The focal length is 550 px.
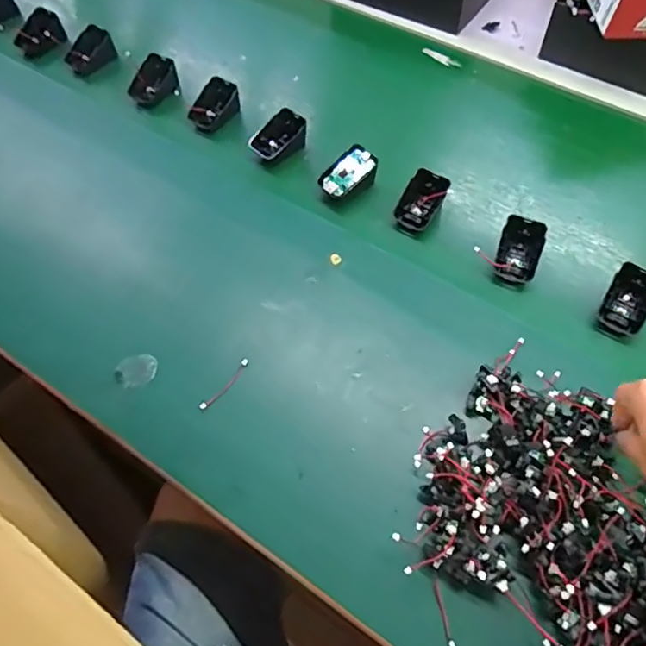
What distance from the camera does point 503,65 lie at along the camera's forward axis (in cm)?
77.6

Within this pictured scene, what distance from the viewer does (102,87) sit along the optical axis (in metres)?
0.785

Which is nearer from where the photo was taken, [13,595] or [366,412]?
[13,595]

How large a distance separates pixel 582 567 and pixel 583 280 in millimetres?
281

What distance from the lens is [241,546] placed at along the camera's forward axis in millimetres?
555

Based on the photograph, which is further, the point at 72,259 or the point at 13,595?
the point at 72,259

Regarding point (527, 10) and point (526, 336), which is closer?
point (526, 336)

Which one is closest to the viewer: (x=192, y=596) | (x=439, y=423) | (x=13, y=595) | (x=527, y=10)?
(x=13, y=595)

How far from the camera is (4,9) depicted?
0.819 m

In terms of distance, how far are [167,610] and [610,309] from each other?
0.504 meters

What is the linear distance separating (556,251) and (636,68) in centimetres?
34.0

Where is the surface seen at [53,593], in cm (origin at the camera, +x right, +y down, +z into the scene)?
(-18.7, 18.7, 42.7)

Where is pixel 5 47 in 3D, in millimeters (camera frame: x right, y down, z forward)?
(-469, -410, 825)

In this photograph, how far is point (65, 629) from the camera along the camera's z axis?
1.397 ft

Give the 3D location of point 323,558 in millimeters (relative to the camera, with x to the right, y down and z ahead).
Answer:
(3, 188, 472)

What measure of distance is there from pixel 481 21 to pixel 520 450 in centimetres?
70.2

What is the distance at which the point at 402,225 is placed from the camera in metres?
0.608

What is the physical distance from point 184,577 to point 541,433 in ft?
1.165

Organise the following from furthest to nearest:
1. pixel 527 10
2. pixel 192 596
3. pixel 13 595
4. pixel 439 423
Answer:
pixel 527 10 > pixel 192 596 > pixel 439 423 > pixel 13 595

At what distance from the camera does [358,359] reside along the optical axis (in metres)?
0.531

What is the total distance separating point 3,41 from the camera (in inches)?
32.35

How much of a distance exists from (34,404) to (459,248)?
0.570 metres

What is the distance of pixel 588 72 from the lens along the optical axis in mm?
739
